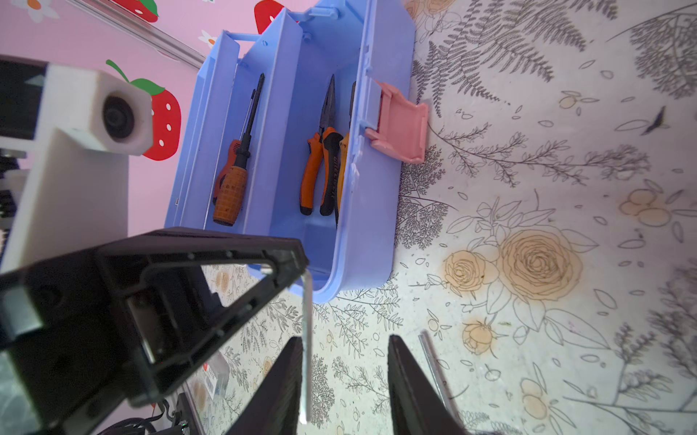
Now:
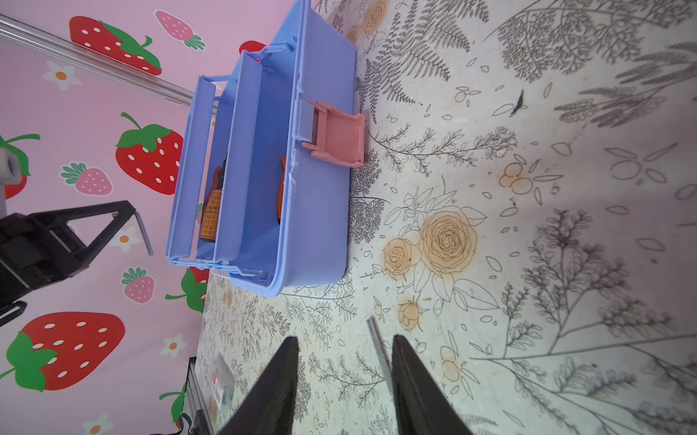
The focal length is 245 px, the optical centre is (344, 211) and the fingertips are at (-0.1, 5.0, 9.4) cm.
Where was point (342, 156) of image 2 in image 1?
[402, 149]
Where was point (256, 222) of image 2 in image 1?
[278, 207]
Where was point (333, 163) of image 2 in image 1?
[390, 156]
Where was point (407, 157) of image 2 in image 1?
[485, 161]
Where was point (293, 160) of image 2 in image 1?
[358, 148]
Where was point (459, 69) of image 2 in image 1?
[567, 70]
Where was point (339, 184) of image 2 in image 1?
[391, 180]
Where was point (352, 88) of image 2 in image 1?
[409, 72]
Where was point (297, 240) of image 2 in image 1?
[353, 241]
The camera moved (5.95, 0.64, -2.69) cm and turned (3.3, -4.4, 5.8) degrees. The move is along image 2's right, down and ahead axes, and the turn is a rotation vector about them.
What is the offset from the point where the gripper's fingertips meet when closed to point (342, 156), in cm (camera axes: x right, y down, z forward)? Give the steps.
Same point in image 1: (402, 149)
Lens distortion: small
Corrected for the turn = (402, 149) rotated by (-3.3, 4.4, -5.8) degrees = (415, 156)
Shift in x = 415 − 342 = 73 px
Pixels from centre = 415 − 344 = 71 px
Depth = (focal length × move right − pixels from centre × move ahead) ÷ shift = (245 × 5.95 − 71 × (-2.69)) ÷ 73 = (1457.75 − (-190.99)) ÷ 73 = 1648.74 ÷ 73 = 22.6 cm
Right of the camera ≈ -0.2 cm
Down from the camera ≈ -4.8 cm
From the fingertips = (right, down, depth) − fingertips = (-0.2, -4.8, 22.6) − (-0.1, 5.0, 9.4) = (-0.1, -9.8, 13.2) cm
Is that point where the fingertips would close? no
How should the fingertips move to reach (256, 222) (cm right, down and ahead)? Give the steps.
Same point in image 1: (278, 207)
Lens distortion: small
Corrected for the turn = (278, 207) rotated by (-3.3, 4.4, -5.8) degrees = (298, 227)
Shift in x = 298 − 256 = 42 px
Pixels from centre = 298 − 344 = -46 px
Depth = (focal length × move right − pixels from centre × move ahead) ÷ shift = (245 × 5.95 − (-46) × (-2.69)) ÷ 42 = (1457.75 − 123.74) ÷ 42 = 1334.01 ÷ 42 = 31.8 cm
Right of the camera ≈ -11.5 cm
Down from the camera ≈ 1.2 cm
From the fingertips = (right, down, depth) − fingertips = (-11.5, 1.2, 31.8) − (-0.1, 5.0, 9.4) = (-11.4, -3.8, 22.4) cm
Is that point where the fingertips would close? no
